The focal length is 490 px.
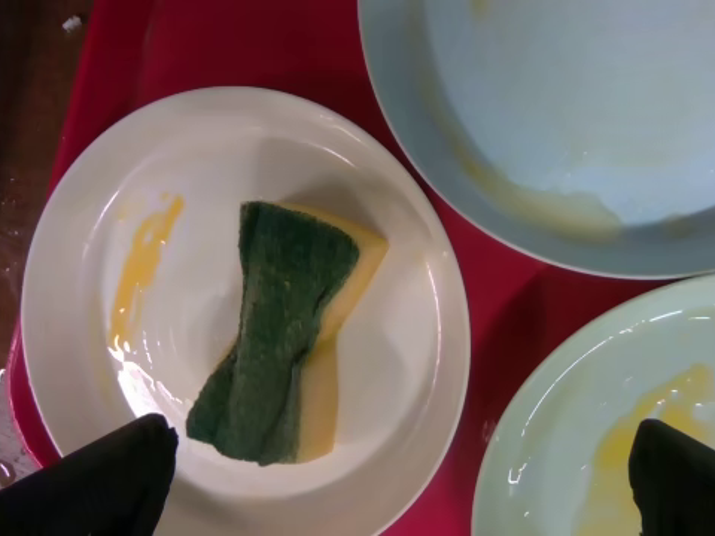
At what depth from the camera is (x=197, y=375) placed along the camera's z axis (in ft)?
0.720

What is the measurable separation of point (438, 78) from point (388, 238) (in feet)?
0.214

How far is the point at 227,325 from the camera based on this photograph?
21.4 cm

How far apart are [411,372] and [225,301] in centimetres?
8.6

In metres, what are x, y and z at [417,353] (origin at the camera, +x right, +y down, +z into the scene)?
(0.024, 0.034, 0.191)

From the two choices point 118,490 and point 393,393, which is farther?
point 393,393

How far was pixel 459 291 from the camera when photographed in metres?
0.173

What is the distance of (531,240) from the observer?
0.166 metres

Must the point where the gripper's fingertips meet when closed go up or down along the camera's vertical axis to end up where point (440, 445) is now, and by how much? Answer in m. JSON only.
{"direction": "down", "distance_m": 0.031}

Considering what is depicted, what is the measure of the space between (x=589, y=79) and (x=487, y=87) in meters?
0.037

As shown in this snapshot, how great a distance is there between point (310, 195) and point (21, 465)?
201 mm

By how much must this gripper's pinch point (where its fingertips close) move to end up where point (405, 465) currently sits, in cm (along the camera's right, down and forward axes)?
(1.1, 4.4, 9.6)

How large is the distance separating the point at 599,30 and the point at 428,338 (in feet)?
0.430

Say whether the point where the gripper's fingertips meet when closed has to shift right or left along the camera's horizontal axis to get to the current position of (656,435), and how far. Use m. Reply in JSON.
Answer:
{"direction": "right", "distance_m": 0.046}

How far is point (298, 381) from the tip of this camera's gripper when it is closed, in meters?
0.091

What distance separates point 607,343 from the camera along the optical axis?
6.42 inches

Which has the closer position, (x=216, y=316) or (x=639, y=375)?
(x=639, y=375)

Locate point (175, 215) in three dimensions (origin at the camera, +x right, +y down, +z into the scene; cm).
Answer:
(-7.9, -2.3, 21.8)

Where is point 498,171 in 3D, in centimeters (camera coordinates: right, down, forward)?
(5.4, -3.7, 18.0)

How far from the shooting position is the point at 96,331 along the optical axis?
0.232m

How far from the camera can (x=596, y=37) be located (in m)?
0.167

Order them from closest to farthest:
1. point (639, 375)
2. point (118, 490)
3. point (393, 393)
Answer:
point (118, 490) < point (639, 375) < point (393, 393)

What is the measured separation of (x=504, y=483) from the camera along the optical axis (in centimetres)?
17.5

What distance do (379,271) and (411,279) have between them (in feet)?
0.045

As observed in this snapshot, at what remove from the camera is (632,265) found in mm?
156

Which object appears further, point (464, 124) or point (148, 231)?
point (148, 231)

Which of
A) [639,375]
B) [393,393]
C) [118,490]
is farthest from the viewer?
[393,393]
